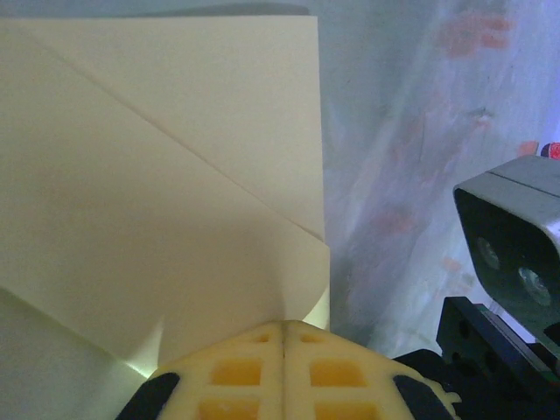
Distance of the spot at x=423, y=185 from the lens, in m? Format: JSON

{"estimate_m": 0.161}

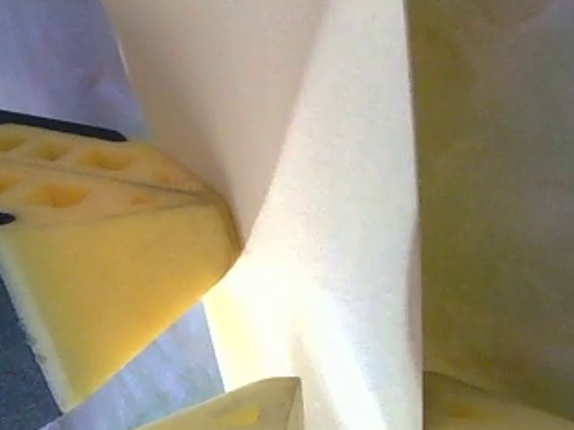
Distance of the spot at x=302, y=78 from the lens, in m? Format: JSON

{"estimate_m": 0.099}

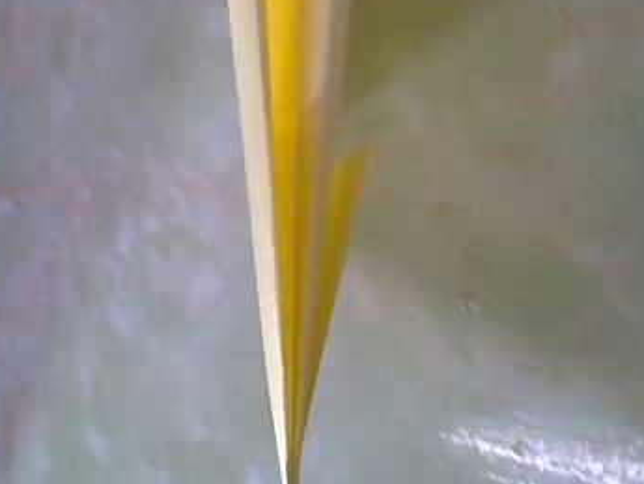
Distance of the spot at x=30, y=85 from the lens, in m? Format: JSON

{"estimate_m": 0.246}

